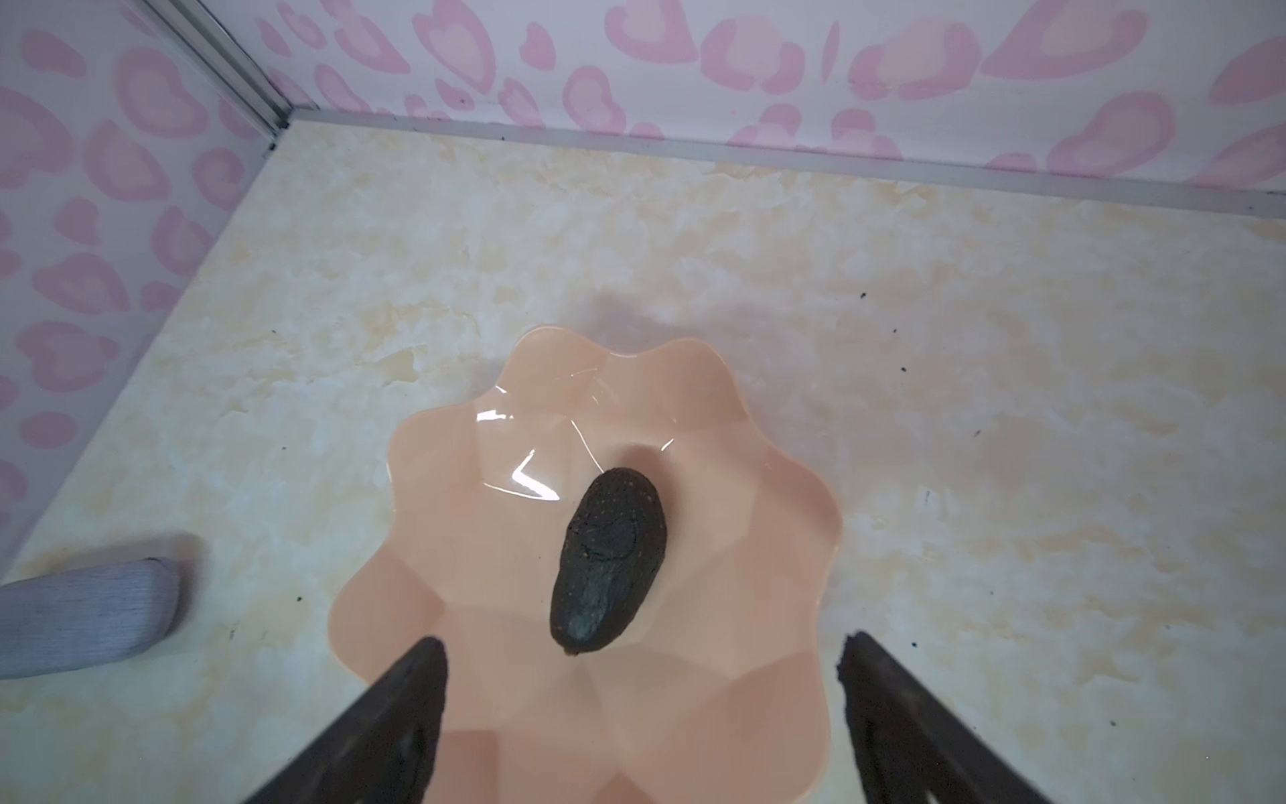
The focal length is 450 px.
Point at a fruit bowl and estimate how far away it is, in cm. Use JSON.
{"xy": [685, 713], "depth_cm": 22.3}
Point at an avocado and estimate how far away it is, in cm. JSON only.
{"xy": [613, 545], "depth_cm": 22.9}
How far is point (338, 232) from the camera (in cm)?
41.5
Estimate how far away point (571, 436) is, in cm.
28.4
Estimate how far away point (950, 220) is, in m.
0.31
